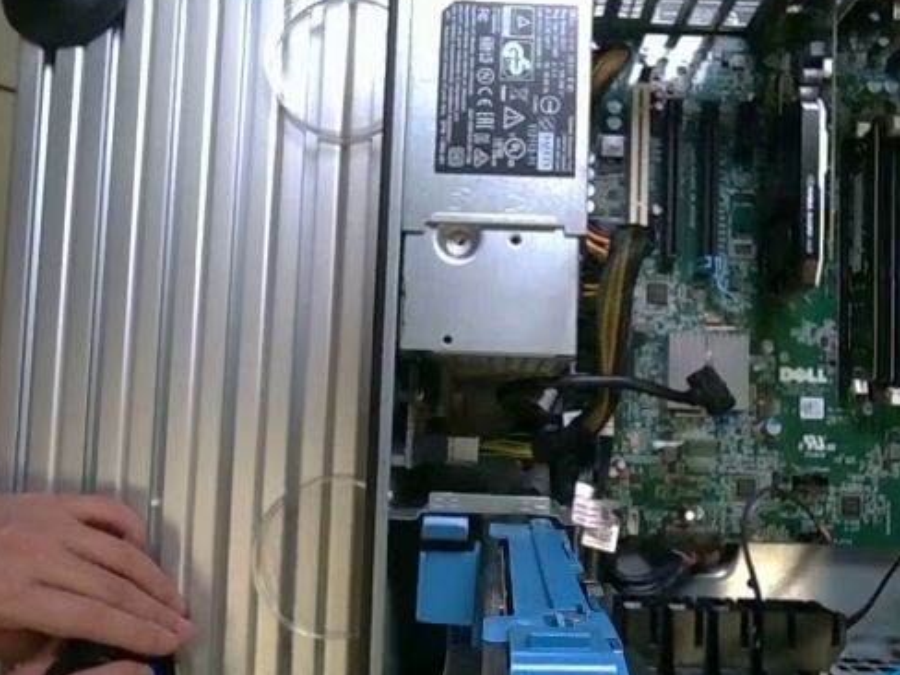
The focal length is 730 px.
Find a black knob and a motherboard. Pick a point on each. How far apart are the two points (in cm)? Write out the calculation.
Black knob: at (78, 655), depth: about 37.9 cm
Motherboard: at (899, 358), depth: about 39.4 cm
Offset in the image plane: about 46.8 cm
Depth offset = 39.4 - 37.9 = 1.5 cm
Total distance = sqrt(offset in the image plane^2 + depth offset^2) = sqrt(46.8^2 + 1.5^2) = 46.8 cm
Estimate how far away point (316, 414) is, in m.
0.430
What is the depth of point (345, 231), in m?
0.435
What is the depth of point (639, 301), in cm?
40.7
